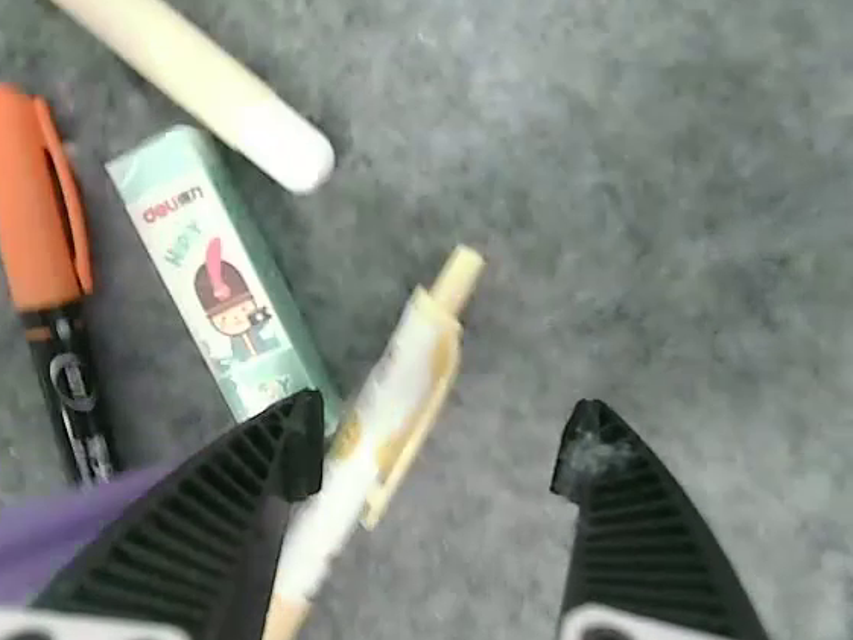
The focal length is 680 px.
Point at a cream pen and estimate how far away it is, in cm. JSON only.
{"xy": [388, 423], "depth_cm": 12.9}
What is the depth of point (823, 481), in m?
0.13
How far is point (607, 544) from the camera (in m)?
0.09
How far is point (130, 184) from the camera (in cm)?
12.1
